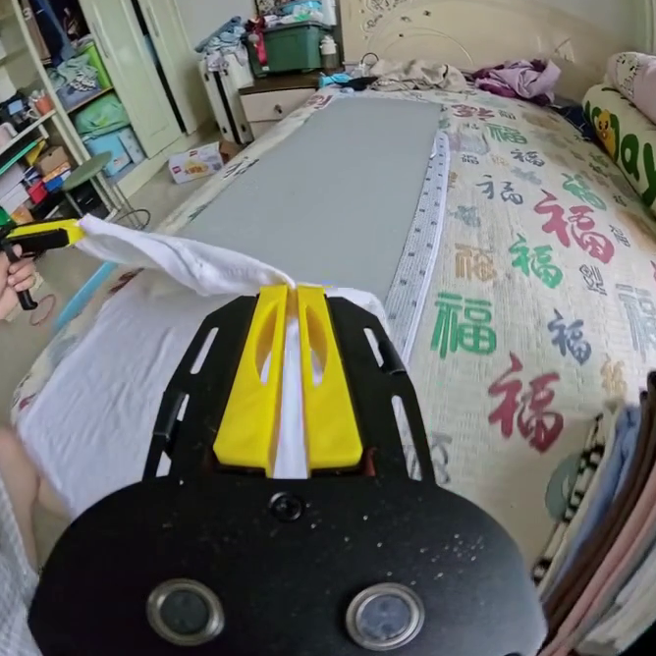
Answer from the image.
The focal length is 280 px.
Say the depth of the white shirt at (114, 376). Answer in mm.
421 millimeters.
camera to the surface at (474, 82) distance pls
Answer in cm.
133.4 centimeters.
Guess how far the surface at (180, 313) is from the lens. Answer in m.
0.495 meters.
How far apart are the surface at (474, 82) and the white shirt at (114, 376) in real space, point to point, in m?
2.518 meters.
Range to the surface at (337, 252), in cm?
58.0 centimeters.
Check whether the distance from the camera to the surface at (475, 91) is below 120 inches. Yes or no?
Yes.
